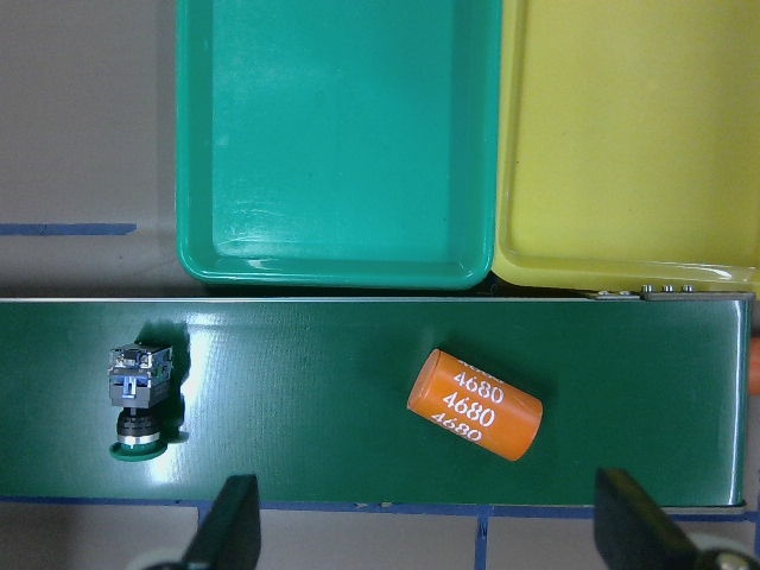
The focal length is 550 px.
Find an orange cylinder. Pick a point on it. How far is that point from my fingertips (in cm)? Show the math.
Where the fingertips would meet: at (423, 483), depth ≈ 16.0 cm
Orange cylinder: at (457, 397), depth ≈ 36.8 cm
Ahead = object depth − fingertip depth = 36.8 − 16.0 = 20.8 cm
Right of the fingertips ≈ 3.8 cm
Down from the fingertips ≈ 1.7 cm
Straight-line distance = √(ahead² + right² + down²) = √(20.8² + 3.8² + 1.7²) = 21.2 cm
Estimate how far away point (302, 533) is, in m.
0.477
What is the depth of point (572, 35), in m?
0.439
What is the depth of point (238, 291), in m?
0.463
